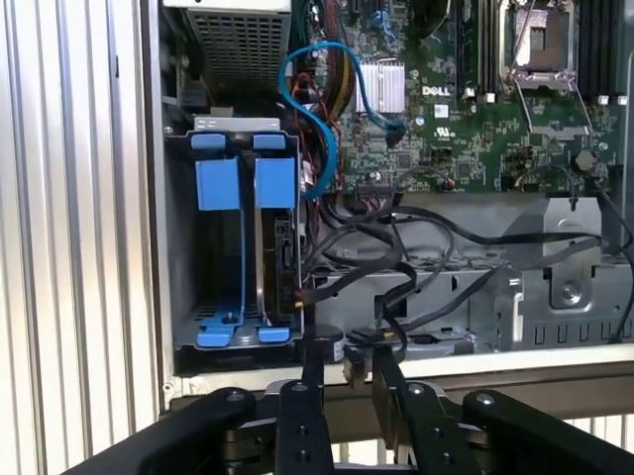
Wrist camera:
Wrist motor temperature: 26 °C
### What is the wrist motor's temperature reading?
The wrist motor temperature reads 26 °C.

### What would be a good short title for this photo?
Inside an open Dell computer

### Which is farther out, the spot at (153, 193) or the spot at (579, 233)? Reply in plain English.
For the spot at (153, 193) versus the spot at (579, 233), the deeper object is the spot at (579, 233).

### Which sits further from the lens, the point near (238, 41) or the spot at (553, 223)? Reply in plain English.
Between the spot at (553, 223) and the point near (238, 41), the greater distance from the camera belongs to the spot at (553, 223).

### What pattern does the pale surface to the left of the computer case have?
It has ridges or stripes running up and down the photo.

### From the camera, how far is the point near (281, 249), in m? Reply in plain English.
The camera's distance to the point near (281, 249) comes out to 0.216 m.

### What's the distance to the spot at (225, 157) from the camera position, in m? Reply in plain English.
The spot at (225, 157) appears at a camera distance of 0.209 m.

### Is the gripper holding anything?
It doesn't appear to be holding anything clearly, though its dark fingers are close to some black cables at the edge of the case.

